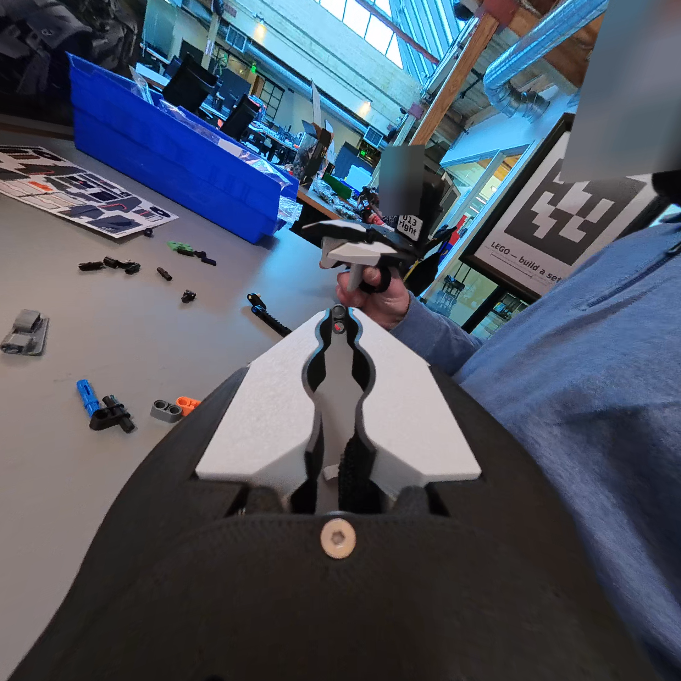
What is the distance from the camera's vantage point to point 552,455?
0.18 metres

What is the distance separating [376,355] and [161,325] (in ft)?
0.64

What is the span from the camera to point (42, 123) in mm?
402

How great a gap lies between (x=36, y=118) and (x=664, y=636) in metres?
0.77

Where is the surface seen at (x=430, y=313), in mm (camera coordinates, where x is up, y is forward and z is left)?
(37, 392, -123)

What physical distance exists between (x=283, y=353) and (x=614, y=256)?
0.35 metres

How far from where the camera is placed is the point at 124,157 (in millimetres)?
397

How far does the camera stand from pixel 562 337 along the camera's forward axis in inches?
9.59

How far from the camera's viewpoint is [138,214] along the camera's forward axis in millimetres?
337

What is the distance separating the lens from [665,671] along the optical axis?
4.86 inches

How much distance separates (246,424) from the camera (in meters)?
0.07

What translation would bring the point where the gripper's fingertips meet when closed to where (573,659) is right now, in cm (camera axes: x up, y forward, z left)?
(-5.7, -11.4, -3.0)

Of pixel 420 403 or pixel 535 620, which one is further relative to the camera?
pixel 420 403

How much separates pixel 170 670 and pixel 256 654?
1.1 centimetres

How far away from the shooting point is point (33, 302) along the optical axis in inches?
7.06

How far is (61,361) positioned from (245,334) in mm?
127

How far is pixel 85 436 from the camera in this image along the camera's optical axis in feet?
0.45

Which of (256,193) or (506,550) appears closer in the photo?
(506,550)

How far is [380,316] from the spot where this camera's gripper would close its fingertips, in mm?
240

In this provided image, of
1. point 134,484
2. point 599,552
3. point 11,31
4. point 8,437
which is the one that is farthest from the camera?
point 11,31

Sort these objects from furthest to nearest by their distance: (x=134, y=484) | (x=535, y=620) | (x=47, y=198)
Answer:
(x=47, y=198) → (x=134, y=484) → (x=535, y=620)

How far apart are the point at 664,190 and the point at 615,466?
32.0 cm

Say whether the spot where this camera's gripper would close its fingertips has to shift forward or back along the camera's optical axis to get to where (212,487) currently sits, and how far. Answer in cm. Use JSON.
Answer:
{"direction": "back", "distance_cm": 9.1}

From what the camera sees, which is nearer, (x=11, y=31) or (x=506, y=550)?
(x=506, y=550)

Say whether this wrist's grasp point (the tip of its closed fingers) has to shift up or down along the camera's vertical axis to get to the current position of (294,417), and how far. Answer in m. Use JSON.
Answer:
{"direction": "down", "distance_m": 0.036}

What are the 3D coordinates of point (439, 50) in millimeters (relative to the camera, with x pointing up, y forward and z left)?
(4739, 4663, -1618)

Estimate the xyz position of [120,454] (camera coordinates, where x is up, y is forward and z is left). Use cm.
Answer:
(-5.6, 14.0, 10.8)
